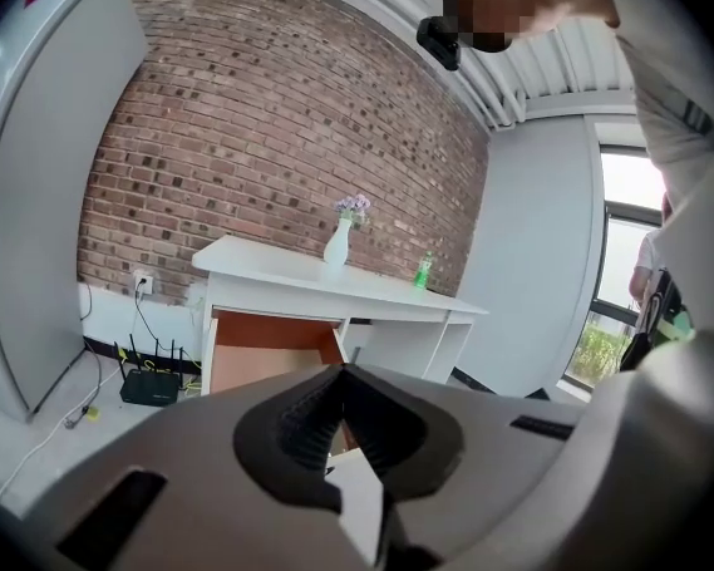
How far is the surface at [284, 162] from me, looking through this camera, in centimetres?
Roughly 74.3 centimetres from the viewpoint.
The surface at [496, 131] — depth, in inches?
58.4 inches.
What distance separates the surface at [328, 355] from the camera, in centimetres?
Maybe 48.2 centimetres.
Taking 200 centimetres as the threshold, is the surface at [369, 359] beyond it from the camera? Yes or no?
no
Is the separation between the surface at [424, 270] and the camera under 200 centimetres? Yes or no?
yes
